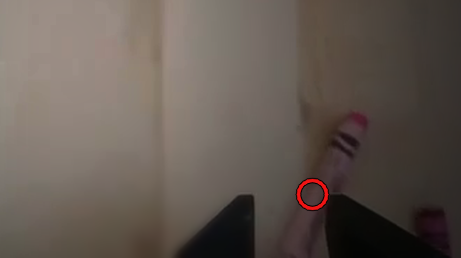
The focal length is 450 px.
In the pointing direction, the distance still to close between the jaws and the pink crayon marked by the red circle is 0.038 metres.
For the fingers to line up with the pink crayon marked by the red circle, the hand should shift 0.009 metres to the right.
